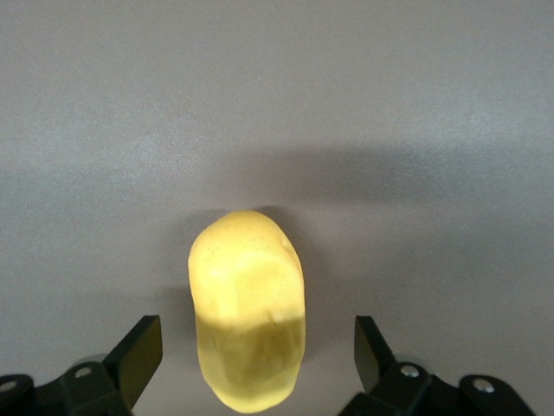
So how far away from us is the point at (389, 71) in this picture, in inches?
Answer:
Depth: 6.8 in.
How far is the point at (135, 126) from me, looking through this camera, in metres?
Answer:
Approximately 0.174 m.
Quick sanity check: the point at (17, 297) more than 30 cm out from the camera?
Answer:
No
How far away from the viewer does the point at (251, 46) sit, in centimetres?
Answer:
Roughly 17.0 cm from the viewpoint.
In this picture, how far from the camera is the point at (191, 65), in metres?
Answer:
0.171 m or so.
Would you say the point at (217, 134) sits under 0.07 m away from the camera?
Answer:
No
